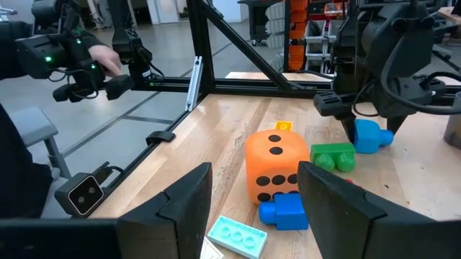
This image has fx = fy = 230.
If this image were rotated 180 degrees, which side of the green block located at (x=332, y=155) would the gripper be on, right or left?
Options: left | right
=> right
If grasping right here misses the green block located at (x=332, y=155), was the gripper too far to the left or right in the camera view?
Options: right | left
=> left
